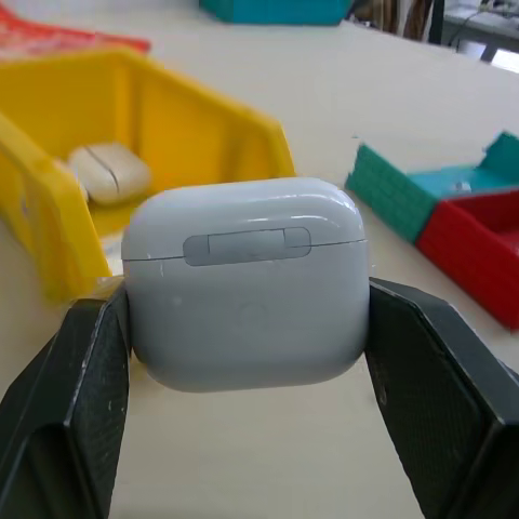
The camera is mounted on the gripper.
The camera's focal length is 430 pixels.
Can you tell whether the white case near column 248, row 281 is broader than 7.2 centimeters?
no

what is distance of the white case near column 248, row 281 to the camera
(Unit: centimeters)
Measured from the camera, the white case near column 248, row 281 is 8.5 centimeters away.

